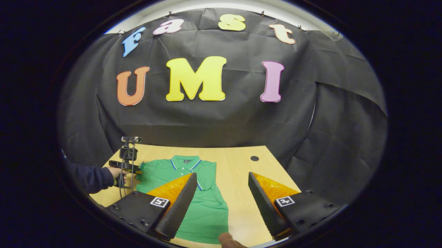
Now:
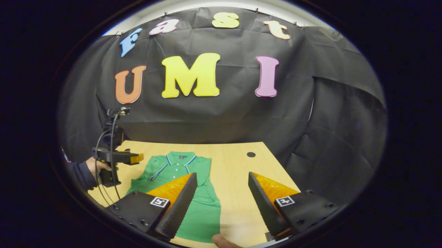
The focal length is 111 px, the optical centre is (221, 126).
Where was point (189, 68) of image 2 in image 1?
[195, 71]
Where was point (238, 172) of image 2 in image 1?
[243, 175]
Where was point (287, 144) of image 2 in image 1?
[289, 148]
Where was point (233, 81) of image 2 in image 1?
[239, 85]
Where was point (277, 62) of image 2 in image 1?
[282, 67]
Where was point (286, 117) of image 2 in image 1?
[289, 122]
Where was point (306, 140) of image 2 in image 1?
[307, 144]
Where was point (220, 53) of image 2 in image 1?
[226, 57]
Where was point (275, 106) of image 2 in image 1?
[278, 111]
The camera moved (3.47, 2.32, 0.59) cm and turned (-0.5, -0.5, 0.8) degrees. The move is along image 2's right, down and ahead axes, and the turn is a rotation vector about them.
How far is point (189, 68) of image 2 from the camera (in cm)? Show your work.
In image 1: (195, 71)
Lens distortion: too large to triangulate
Depth ≈ 55.6 cm
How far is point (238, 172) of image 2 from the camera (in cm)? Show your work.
In image 1: (243, 175)
Lens distortion: too large to triangulate
Depth ≈ 49.5 cm
